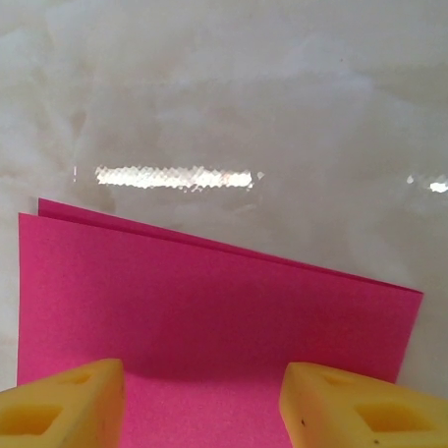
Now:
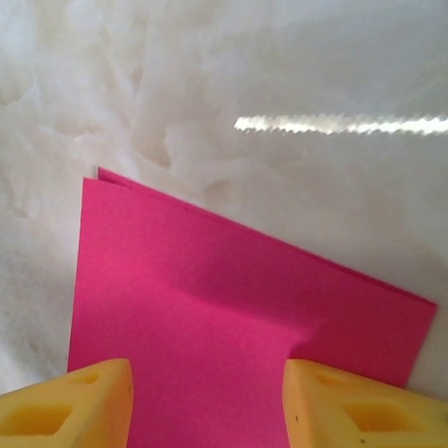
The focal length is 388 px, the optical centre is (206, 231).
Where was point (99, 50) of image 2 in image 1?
[31, 90]
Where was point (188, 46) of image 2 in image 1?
[141, 96]
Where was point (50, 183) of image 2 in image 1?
out of view
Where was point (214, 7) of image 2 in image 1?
[172, 64]
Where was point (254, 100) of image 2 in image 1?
[211, 149]
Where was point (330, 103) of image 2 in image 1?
[283, 154]
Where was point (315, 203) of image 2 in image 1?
[270, 241]
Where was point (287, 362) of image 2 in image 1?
moved
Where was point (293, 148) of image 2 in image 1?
[248, 192]
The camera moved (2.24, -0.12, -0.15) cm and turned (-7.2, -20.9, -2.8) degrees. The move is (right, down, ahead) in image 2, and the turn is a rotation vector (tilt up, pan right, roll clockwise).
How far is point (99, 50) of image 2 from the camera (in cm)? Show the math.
In image 1: (31, 90)
Lens distortion: small
Without the rotation = (31, 90) rotated by (7.2, 20.9, 2.8) degrees = (186, 42)
Parallax in x = 186 - 99 = 87 px
Pixels from centre = 186 - 206 = -20 px
Depth = (focal length · move right - pixels from centre · move ahead) / parallax = (388 · 2.24 - (-20) · (-0.15)) / 87 = (869.12 - 3) / 87 = 866.12 / 87 = 10.0 cm
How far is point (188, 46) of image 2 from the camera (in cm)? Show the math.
In image 1: (141, 96)
Lens distortion: small
Without the rotation = (141, 96) rotated by (7.2, 20.9, 2.8) degrees = (293, 37)
Parallax in x = 293 - 188 = 105 px
Pixels from centre = 293 - 206 = 87 px
Depth = (focal length · move right - pixels from centre · move ahead) / parallax = (388 · 2.24 - 87 · (-0.15)) / 105 = (869.12 - (-13.05)) / 105 = 882.17 / 105 = 8.4 cm
